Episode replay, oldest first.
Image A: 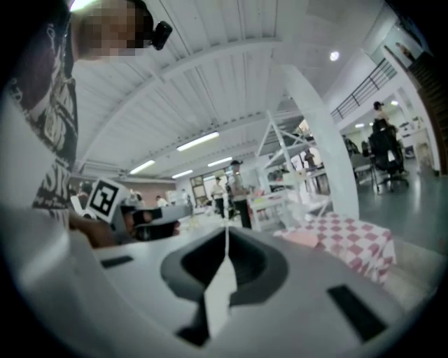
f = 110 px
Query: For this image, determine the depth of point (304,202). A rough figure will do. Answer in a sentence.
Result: The depth of point (304,202) is 1.4 meters.
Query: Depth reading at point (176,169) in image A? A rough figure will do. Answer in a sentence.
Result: Judging by eye, point (176,169) in image A is 4.7 meters from the camera.
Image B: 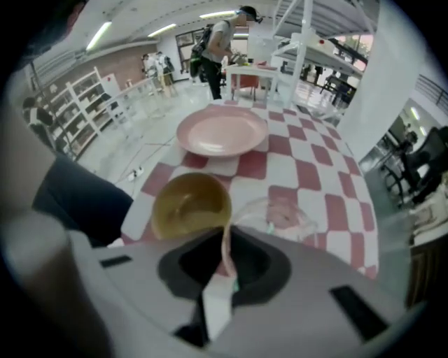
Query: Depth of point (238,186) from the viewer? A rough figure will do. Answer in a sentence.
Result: The range from the camera to point (238,186) is 0.2 meters.
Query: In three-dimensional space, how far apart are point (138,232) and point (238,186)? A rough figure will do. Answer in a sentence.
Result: From point (138,232) to point (238,186) it is 0.2 meters.
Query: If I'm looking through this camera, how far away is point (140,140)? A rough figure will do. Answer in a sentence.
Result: The depth of point (140,140) is 1.4 meters.
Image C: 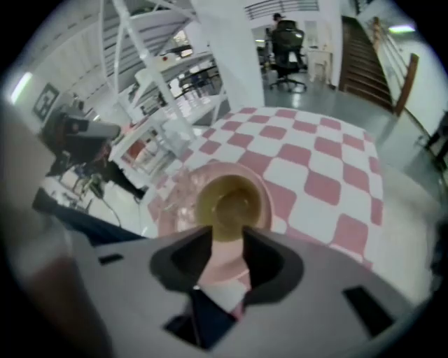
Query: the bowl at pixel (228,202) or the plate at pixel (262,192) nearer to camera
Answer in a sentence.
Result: In this photo, of the bowl at pixel (228,202) and the plate at pixel (262,192), the one closer to the camera is the plate.
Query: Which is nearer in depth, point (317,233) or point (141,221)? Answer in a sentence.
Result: Of point (317,233) and point (141,221), the camera is closer to point (317,233).
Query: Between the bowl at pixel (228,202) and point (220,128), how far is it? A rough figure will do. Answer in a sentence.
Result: The estimated distance from the bowl at pixel (228,202) to point (220,128) is 0.3 meters.
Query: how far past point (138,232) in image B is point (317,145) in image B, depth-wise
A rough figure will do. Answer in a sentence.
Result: How much farther point (317,145) in image B is than point (138,232) in image B from the camera: 0.1 meters.
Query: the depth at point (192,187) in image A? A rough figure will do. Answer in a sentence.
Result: Point (192,187) in image A appears at a camera distance of 4.9 meters.
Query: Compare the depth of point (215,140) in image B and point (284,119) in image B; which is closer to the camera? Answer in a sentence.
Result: Out of point (215,140) in image B and point (284,119) in image B, closest to the camera is point (215,140) in image B.
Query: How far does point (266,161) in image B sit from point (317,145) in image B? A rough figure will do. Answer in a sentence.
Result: The segment joining point (317,145) in image B and point (266,161) in image B has a length of 0.2 meters.
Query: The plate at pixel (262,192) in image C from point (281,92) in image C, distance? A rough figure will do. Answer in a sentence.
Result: Taking depth into account, the plate at pixel (262,192) in image C and point (281,92) in image C are 2.1 meters apart.
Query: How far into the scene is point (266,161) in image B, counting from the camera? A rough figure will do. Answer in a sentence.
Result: Looking through the camera, point (266,161) in image B is about 0.2 meters away.
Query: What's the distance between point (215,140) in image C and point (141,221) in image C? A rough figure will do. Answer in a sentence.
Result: The real-world distance between point (215,140) in image C and point (141,221) in image C is approximately 1.5 meters.
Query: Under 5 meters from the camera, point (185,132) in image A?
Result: Yep.
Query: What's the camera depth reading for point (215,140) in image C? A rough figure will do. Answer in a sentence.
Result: The distance from the camera to point (215,140) in image C is 0.4 meters.
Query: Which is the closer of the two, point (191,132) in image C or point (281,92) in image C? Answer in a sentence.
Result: Point (191,132) in image C and point (281,92) in image C differ in depth, and the closer of them is point (191,132) in image C.
